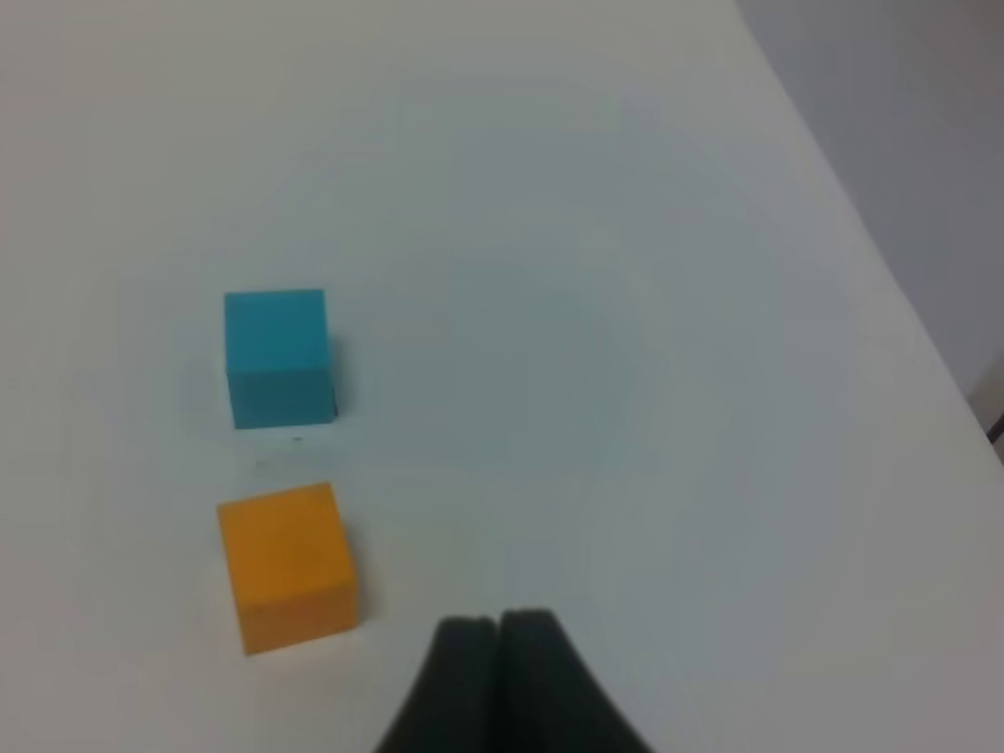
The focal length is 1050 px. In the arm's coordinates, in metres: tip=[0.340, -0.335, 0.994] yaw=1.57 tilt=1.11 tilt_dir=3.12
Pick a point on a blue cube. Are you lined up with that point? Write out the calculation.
Blue cube: at (279, 348)
Going straight down, the gripper lands: below the image
Error right in the image ≈ -0.054 m
Error up in the image ≈ 0.234 m
Image right, in the arm's axes = (cos(yaw), sin(yaw)) = (cos(1.57), sin(1.57)) = (0.001, 1.000)
Image up, in the arm's axes = (-sin(yaw), cos(yaw)) = (-1.000, 0.001)
Move = error right · image right + error up · image up = -0.054 · (0.001, 1.000) + 0.234 · (-1.000, 0.001) = (-0.234, -0.054) m
Target = tip + move = (0.340, -0.335) + (-0.234, -0.054) = (0.106, -0.389) m
Length of the move = √((-0.234)² + (-0.054)²) = 0.240 m
Lined up (within 0.02 m)? 0.240 ≥ 0.02, so no
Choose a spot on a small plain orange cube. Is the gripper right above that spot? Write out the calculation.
Small plain orange cube: at (295, 582)
Going straight down, the gripper lands: below the image
Error right in the image ≈ -0.041 m
Error up in the image ≈ 0.131 m
Image right, in the arm's axes = (cos(yaw), sin(yaw)) = (cos(1.57), sin(1.57)) = (0.001, 1.000)
Image up, in the arm's axes = (-sin(yaw), cos(yaw)) = (-1.000, 0.001)
Move = error right · image right + error up · image up = -0.041 · (0.001, 1.000) + 0.131 · (-1.000, 0.001) = (-0.131, -0.041) m
Target = tip + move = (0.340, -0.335) + (-0.131, -0.041) = (0.209, -0.376) m
Length of the move = √((-0.131)² + (-0.041)²) = 0.137 m
Lined up (within 0.02 m)? 0.137 ≥ 0.02, so no
